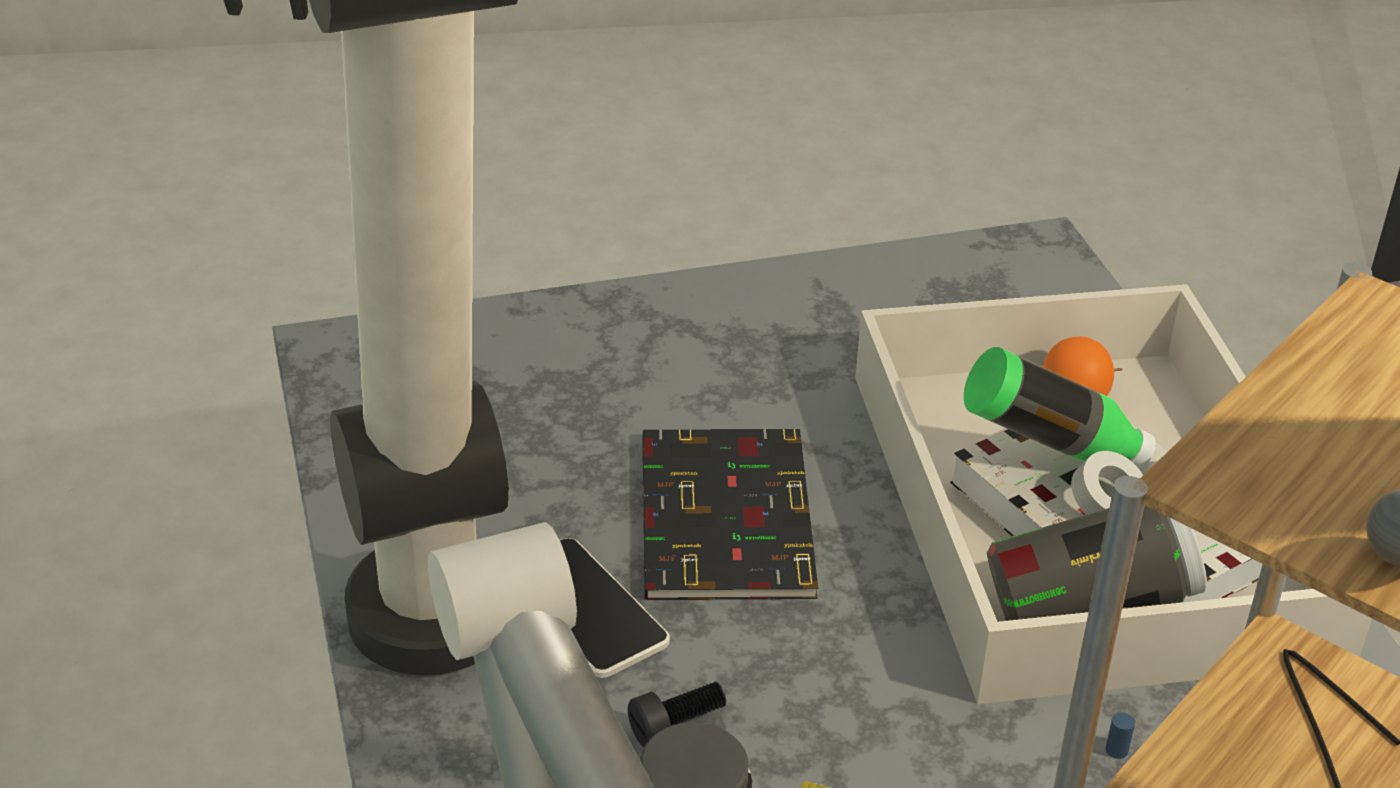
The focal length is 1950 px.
[INFO] camera-to-cap located at (1120, 735) distance (feet): 4.6
[INFO] real distance the bolt located at (671, 710) to the spot at (340, 169) (feet): 7.5
[INFO] the bottle located at (1051, 409) depth estimate (feet): 5.0
[INFO] the bolt located at (671, 710) observed depth (feet): 4.6
[INFO] the book located at (726, 515) range from camera (feet): 5.2
[INFO] measured depth of the spot at (994, 569) (feet): 4.7
[INFO] the spot at (340, 169) depth from viewpoint (feet): 11.5
